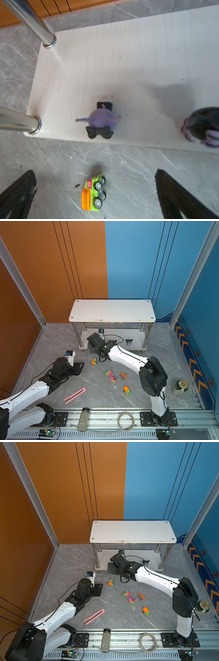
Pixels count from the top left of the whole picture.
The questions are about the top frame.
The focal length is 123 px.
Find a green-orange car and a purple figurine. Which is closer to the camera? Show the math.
Green-orange car: at (94, 192), depth ≈ 19.6 cm
Purple figurine: at (101, 120), depth ≈ 14.4 cm
Compare the depths: 14.4 < 19.6
Closer to the camera: purple figurine
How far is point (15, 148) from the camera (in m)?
0.28
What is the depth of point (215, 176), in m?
0.18
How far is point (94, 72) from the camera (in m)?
0.21
